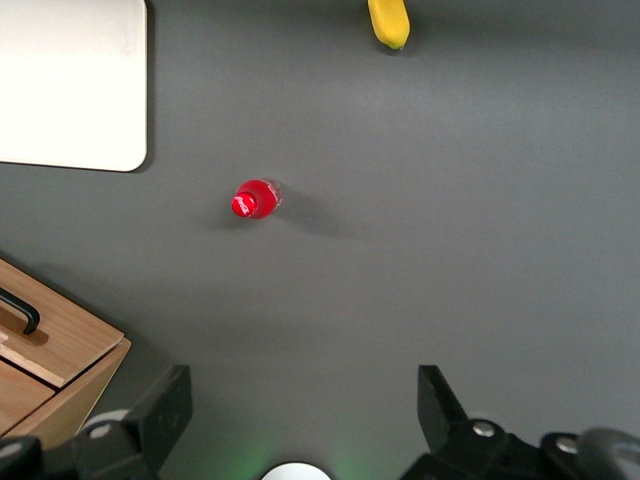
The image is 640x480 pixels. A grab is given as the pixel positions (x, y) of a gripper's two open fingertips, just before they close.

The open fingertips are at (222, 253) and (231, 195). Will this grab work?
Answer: No

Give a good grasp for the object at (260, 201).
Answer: [[241, 181], [264, 219]]

